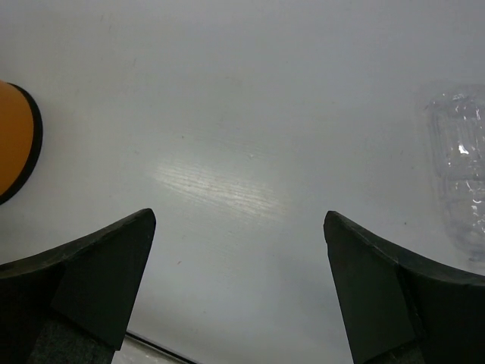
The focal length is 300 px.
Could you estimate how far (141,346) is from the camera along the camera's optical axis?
39.3cm

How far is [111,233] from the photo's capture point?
10.7 centimetres

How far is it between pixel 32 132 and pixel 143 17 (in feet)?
0.845

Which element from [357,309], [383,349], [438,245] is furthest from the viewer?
[438,245]

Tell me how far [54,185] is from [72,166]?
4.3 centimetres

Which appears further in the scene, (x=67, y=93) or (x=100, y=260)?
(x=67, y=93)

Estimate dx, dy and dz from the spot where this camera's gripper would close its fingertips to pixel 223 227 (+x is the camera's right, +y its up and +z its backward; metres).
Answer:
(-0.028, -0.044, -0.250)

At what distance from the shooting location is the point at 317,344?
13.87 inches

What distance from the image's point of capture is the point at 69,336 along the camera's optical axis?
0.271 ft

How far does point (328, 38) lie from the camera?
41.2 cm

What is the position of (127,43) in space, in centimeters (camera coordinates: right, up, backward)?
(-20.1, 22.4, -48.5)

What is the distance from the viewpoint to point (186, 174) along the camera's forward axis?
423 millimetres

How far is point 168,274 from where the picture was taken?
403mm

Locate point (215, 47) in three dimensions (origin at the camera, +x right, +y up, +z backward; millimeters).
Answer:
(-51, 200, -448)

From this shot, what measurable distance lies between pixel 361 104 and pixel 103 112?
388 millimetres

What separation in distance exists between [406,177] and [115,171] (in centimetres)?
40.3

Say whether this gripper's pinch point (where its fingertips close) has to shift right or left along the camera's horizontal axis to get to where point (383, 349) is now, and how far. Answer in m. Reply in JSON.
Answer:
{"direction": "right", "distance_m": 0.044}

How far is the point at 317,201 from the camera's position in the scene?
37.9 cm

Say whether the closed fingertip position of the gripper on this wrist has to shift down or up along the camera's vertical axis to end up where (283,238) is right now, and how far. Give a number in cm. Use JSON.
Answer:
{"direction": "down", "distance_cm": 5.6}

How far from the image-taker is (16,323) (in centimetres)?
6.4

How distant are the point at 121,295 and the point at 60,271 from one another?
0.043 m

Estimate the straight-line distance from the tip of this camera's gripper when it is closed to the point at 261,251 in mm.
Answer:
247

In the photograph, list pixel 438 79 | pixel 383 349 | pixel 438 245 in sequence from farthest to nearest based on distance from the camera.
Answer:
pixel 438 79
pixel 438 245
pixel 383 349

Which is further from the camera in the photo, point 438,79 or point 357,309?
point 438,79

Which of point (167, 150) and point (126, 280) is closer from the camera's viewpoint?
point (126, 280)

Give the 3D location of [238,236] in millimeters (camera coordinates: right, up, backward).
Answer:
(-13, -75, -393)

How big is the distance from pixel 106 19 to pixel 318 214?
0.477 metres
